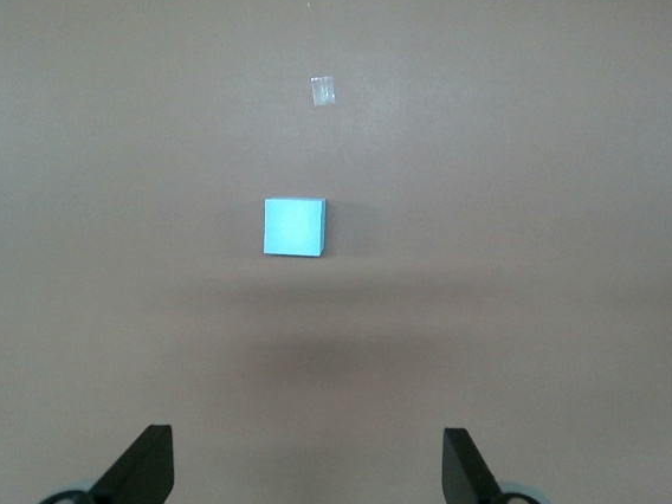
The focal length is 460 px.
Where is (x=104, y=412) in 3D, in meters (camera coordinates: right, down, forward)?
(-0.305, 0.211, 0.596)

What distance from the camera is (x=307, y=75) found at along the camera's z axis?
0.520 meters

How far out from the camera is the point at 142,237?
1.825 feet

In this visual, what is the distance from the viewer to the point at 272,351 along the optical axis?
1.885 feet

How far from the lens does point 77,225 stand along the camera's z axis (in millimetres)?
556

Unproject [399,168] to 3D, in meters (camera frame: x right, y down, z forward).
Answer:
(0.073, -0.096, 0.534)

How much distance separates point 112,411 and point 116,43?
1.488ft

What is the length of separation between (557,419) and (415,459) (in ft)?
0.620

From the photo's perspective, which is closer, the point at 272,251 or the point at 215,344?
the point at 272,251

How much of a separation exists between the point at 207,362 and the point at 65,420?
213 mm

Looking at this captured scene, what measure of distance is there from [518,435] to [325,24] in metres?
0.553

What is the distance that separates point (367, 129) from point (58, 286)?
427mm

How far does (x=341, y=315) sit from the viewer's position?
1.850 ft

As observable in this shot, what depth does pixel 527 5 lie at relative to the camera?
0.501 m

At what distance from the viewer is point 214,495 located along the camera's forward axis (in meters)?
0.609

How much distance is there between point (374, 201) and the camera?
541mm

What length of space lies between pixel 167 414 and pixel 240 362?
124 mm

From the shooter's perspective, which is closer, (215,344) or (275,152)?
(275,152)

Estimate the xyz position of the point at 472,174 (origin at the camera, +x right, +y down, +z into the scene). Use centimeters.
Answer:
(15.8, -9.0, 53.2)

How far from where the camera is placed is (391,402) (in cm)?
58.0

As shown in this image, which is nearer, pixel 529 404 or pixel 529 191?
pixel 529 191
